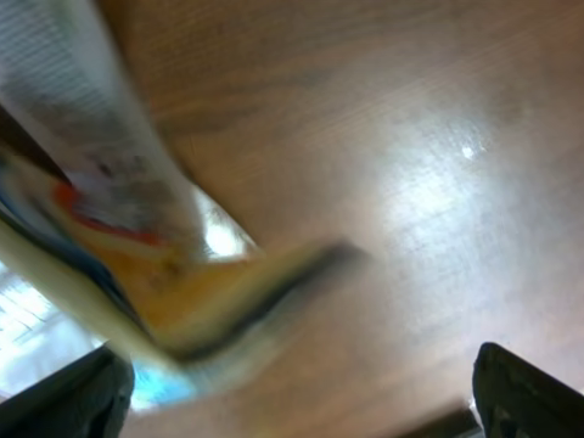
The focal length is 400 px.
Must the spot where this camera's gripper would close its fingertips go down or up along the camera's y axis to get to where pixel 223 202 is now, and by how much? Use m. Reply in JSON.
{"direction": "up", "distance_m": 0.043}

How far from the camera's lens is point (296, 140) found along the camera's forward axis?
19.9 centimetres

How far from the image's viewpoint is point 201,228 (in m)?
0.210

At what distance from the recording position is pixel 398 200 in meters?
0.227

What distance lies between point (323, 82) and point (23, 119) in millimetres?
133

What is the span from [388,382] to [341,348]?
6.2 cm

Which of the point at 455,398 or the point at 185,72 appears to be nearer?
the point at 185,72

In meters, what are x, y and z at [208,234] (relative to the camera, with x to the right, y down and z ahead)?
(-0.044, 0.008, 0.213)

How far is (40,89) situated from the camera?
16.5cm

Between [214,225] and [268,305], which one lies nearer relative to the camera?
[214,225]

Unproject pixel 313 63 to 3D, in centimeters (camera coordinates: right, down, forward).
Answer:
(1.0, -7.2, 18.3)

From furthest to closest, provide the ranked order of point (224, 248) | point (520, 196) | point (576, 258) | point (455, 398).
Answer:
1. point (455, 398)
2. point (576, 258)
3. point (520, 196)
4. point (224, 248)

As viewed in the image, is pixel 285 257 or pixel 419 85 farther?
pixel 285 257

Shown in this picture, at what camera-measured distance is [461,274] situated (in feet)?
0.867

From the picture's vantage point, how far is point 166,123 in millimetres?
184

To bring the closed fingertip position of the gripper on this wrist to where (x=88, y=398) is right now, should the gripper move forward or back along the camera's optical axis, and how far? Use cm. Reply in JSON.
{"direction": "back", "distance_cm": 1.7}

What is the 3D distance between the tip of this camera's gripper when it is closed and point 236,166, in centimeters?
12.5

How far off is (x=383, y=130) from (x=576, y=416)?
16.4 cm

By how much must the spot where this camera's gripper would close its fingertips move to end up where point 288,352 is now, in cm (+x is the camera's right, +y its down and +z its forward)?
(-0.4, 5.6, 17.4)

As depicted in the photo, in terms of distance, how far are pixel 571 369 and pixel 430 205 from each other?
0.819 feet

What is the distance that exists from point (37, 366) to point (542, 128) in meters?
0.316

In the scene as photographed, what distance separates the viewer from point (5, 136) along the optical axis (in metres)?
0.174

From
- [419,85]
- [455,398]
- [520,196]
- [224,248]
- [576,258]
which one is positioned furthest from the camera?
[455,398]

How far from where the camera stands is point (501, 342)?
0.308 metres

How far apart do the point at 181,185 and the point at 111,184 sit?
3.2 cm

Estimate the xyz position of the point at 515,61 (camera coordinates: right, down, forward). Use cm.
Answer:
(11.6, -8.2, 20.0)

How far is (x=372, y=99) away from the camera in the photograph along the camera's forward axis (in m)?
0.196
